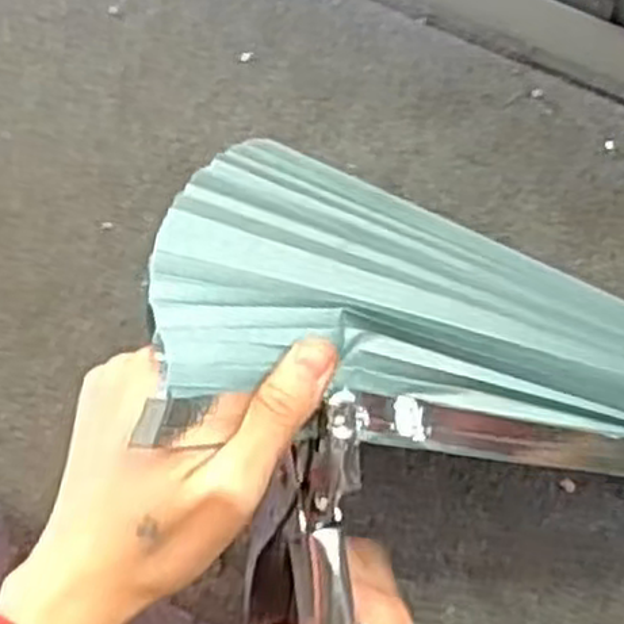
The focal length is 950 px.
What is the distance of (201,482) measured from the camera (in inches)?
11.85

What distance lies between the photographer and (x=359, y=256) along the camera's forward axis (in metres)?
0.383

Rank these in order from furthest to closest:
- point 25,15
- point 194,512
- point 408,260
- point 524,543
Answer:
point 25,15
point 524,543
point 408,260
point 194,512

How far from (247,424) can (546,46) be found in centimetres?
36.0

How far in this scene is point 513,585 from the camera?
456 millimetres

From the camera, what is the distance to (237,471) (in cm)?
30.3

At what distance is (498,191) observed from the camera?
536 mm

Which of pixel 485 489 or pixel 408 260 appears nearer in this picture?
pixel 408 260

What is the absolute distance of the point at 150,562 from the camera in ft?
1.011

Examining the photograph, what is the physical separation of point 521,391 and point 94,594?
0.521 feet

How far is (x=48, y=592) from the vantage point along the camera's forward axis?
1.025 ft

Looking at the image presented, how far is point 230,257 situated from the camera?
0.339m

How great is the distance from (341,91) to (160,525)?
33.4 cm

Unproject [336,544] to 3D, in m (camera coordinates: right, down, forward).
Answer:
(0.010, 0.085, 0.359)

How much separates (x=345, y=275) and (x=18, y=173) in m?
0.267

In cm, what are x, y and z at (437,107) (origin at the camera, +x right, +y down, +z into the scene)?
(7.5, -12.2, 55.8)

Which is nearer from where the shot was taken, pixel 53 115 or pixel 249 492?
pixel 249 492

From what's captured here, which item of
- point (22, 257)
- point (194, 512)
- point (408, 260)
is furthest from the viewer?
point (22, 257)

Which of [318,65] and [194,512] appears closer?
[194,512]

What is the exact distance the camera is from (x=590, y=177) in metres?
0.536

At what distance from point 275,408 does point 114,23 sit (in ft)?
1.207

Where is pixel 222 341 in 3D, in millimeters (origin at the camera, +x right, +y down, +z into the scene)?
(-28, 9, 309)

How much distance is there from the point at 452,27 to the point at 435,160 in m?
0.095
